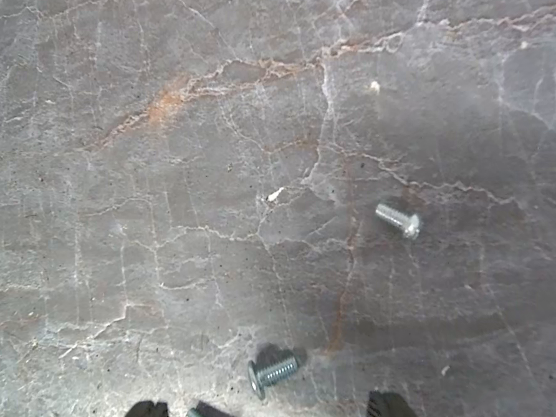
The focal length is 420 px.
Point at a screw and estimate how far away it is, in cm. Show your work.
Location: (407, 222)
Endpoints: (376, 215), (420, 228)
Apparent span = sqrt((420 - 376)^2 + (228 - 215)^2) = 46 px
Actual span: about 1.3 cm
Depth = focal length * actual span / apparent span = 420 * 1.3 / 46 = 11.9 cm
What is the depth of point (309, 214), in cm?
14.3
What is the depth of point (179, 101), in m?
0.161
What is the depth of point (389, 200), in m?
0.136
